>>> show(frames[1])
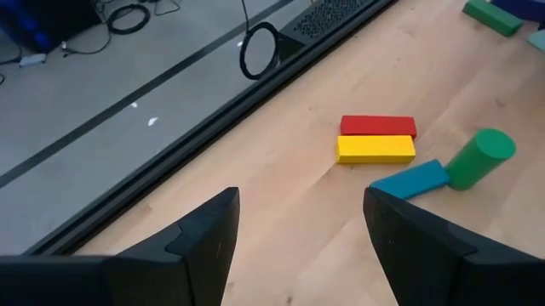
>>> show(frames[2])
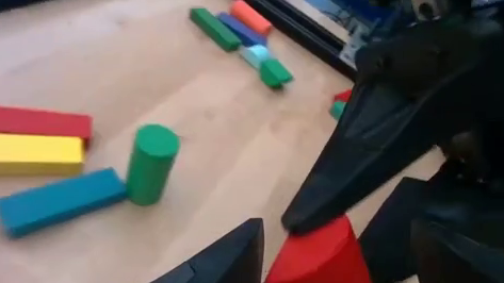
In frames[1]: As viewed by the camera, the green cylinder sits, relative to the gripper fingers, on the right.
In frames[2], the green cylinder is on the left.
